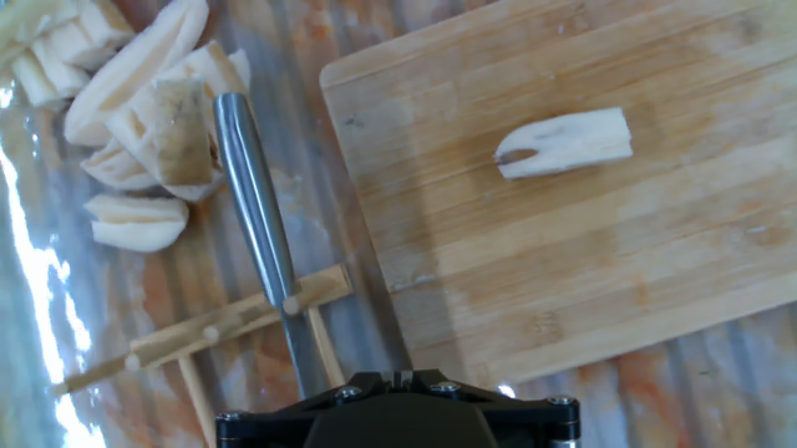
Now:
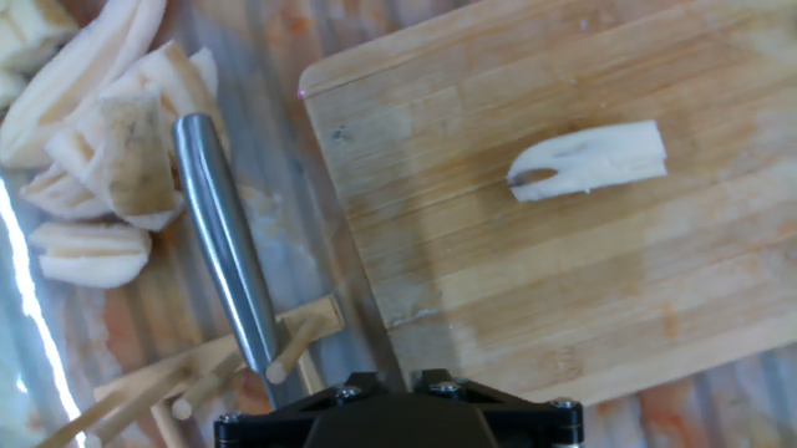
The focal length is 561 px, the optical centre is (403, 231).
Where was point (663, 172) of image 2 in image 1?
[629, 152]
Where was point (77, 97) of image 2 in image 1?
[132, 88]
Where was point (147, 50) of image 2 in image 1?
[193, 48]
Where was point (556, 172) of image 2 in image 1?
[536, 152]
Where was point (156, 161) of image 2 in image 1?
[198, 135]
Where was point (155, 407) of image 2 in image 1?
[182, 360]
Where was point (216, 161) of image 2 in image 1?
[247, 129]
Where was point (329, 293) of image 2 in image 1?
[340, 262]
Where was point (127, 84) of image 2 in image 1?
[176, 72]
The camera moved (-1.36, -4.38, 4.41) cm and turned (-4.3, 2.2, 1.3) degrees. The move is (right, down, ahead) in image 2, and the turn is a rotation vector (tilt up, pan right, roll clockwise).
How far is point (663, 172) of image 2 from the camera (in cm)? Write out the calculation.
In image 1: (629, 152)
Lens distortion: small
Corrected for the turn = (629, 152) rotated by (4.3, -2.2, -1.3) degrees = (605, 105)
Parallax in y = 105 − 172 = -67 px
Pixels from centre = 105 − 231 = -126 px
Depth = (focal length × move down − pixels from centre × move ahead) / parallax = (561 × (-4.38) − (-126) × 4.41) / (-67) = (-2457.18 − (-555.66)) / (-67) = -1901.52 / (-67) = 28.4 cm
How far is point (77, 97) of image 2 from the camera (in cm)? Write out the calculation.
In image 1: (132, 88)
Lens distortion: small
Corrected for the turn = (132, 88) rotated by (4.3, -2.2, -1.3) degrees = (95, 46)
Parallax in y = 46 − 97 = -51 px
Pixels from centre = 46 − 231 = -185 px
Depth = (focal length × move down − pixels from centre × move ahead) / parallax = (561 × (-4.38) − (-185) × 4.41) / (-51) = (-2457.18 − (-815.85)) / (-51) = -1641.33 / (-51) = 32.2 cm
